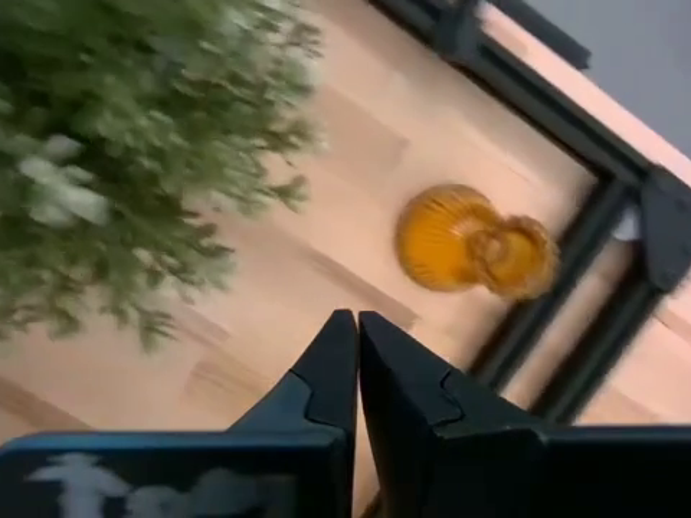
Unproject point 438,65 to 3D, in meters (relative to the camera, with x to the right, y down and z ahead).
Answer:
(0.058, -0.121, 0.295)

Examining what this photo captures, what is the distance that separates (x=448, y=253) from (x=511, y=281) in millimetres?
62

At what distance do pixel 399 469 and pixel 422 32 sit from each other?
273 millimetres

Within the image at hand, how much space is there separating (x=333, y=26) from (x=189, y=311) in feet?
0.646

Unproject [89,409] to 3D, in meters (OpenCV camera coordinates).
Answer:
(-0.163, 0.096, 0.288)

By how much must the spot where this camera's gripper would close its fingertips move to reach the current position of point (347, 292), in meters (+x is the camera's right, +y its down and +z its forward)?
(-0.004, 0.003, 0.194)

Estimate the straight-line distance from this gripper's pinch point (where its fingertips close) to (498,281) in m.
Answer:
0.135

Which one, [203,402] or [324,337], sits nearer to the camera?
[324,337]

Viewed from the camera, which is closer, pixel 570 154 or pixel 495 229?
pixel 495 229

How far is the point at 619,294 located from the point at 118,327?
32.8 centimetres

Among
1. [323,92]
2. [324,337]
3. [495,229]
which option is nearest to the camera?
[324,337]

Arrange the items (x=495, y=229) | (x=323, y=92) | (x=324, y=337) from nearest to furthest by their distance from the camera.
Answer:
(x=324, y=337), (x=495, y=229), (x=323, y=92)

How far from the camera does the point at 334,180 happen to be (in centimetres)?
29.4

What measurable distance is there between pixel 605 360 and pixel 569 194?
0.111 m

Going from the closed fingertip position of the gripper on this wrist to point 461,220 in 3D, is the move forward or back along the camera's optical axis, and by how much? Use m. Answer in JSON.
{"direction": "forward", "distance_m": 0.169}

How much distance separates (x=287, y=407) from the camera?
0.063m

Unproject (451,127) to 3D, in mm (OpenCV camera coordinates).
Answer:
(67, -84, 301)

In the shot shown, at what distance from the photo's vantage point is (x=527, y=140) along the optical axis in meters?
0.308

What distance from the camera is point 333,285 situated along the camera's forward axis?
0.990ft

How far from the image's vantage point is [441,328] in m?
0.314

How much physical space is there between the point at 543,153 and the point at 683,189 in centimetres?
8.7

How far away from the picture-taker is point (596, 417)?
0.337 metres

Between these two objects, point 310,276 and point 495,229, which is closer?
point 495,229

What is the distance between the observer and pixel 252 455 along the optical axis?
0.033 metres

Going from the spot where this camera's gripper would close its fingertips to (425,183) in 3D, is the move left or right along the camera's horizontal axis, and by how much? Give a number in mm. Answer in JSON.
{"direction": "right", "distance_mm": 46}

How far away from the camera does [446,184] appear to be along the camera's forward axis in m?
0.304

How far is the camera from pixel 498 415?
0.208ft
